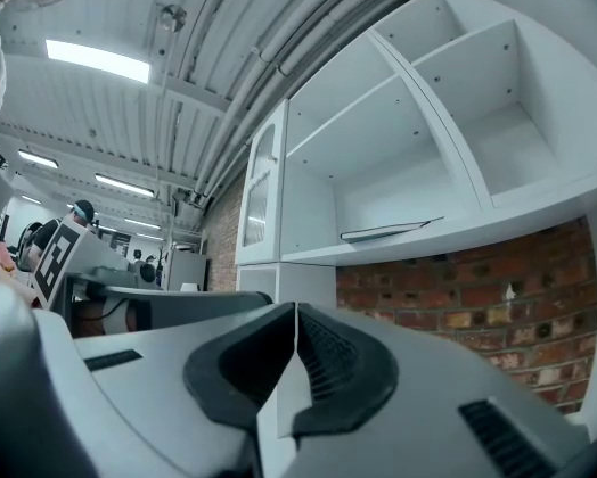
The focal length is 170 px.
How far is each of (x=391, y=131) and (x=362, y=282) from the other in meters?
0.477

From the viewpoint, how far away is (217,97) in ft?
4.188

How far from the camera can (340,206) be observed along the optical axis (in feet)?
2.027

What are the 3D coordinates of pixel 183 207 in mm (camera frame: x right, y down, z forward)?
(-2424, -621, 3211)

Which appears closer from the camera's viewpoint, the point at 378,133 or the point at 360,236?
the point at 360,236

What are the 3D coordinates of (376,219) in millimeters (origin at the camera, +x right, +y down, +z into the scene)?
(242, -59, 502)

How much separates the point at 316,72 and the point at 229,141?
1195 millimetres

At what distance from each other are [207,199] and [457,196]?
3.118 metres

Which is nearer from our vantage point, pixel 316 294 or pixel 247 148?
pixel 316 294

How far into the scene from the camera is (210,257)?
2413mm

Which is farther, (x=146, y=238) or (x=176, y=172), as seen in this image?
(x=146, y=238)

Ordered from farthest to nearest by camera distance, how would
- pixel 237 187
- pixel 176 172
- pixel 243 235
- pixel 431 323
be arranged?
pixel 176 172
pixel 237 187
pixel 243 235
pixel 431 323

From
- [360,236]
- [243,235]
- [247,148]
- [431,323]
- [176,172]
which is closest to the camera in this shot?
[360,236]

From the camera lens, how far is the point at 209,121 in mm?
1590

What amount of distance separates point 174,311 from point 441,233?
0.259 m

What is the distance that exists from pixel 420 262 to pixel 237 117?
1.785 meters

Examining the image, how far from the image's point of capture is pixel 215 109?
50.27 inches

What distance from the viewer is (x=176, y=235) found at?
2.725 m

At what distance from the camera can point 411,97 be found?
0.261m

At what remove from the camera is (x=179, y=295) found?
0.263 feet

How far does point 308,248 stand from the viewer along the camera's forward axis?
1.646 feet

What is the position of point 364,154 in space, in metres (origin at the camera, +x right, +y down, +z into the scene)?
(0.203, -0.259, 0.471)

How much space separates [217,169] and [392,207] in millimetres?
2123
